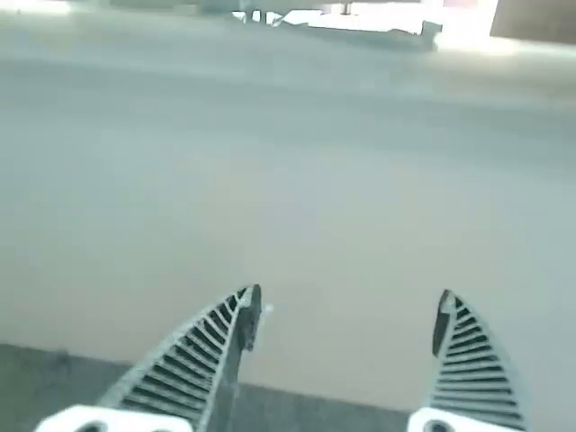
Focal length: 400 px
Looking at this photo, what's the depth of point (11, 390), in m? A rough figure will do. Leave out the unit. 0.32
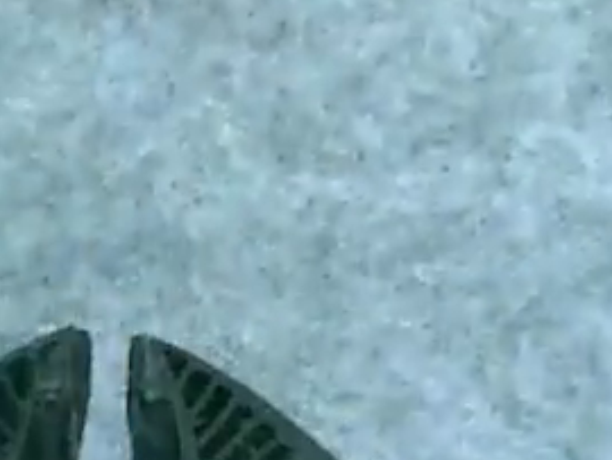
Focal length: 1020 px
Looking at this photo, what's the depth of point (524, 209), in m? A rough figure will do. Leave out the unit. 0.14
